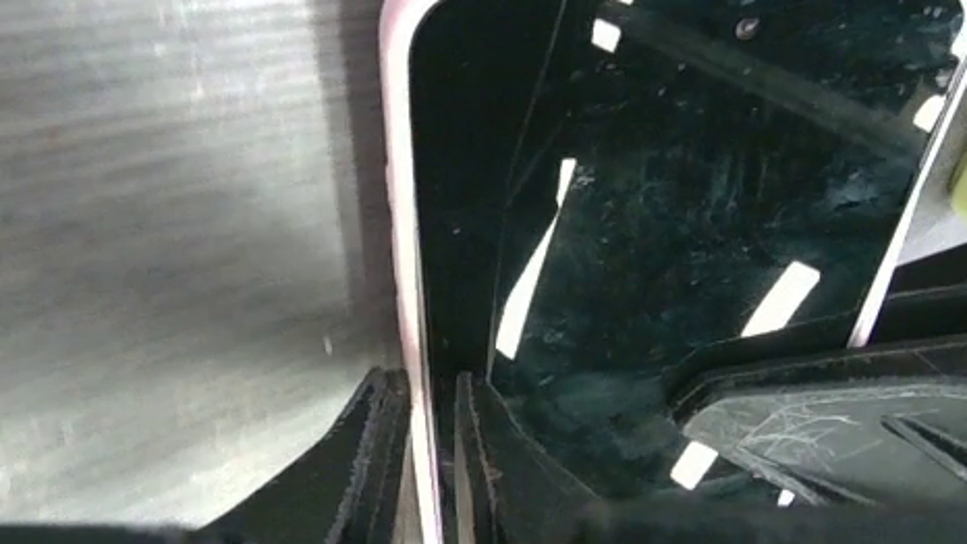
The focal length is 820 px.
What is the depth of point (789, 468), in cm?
15.4
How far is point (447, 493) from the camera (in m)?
0.167
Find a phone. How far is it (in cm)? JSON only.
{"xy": [665, 127], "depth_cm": 11.7}
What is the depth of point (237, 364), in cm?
13.4
